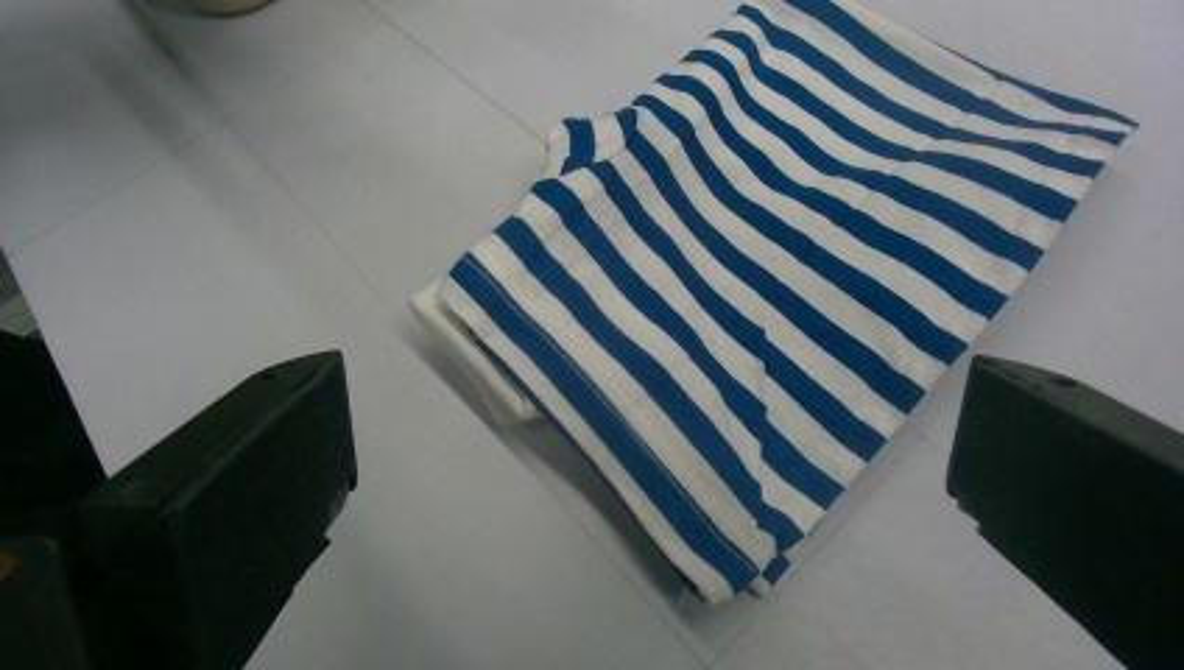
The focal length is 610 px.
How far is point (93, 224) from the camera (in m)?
0.26
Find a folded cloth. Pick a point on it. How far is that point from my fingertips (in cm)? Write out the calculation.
Where the fingertips would meet: at (638, 369), depth ≈ 11.2 cm
Folded cloth: at (783, 305), depth ≈ 19.0 cm
Ahead = object depth - fingertip depth = 19.0 - 11.2 = 7.8 cm
Right of the fingertips ≈ 5.1 cm
Down from the fingertips ≈ -1.5 cm
Distance = sqrt(ahead^2 + right^2 + down^2) = sqrt(7.8^2 + 5.1^2 + (-1.5)^2) = 9.4 cm
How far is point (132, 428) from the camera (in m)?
0.21
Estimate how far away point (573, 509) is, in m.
0.18
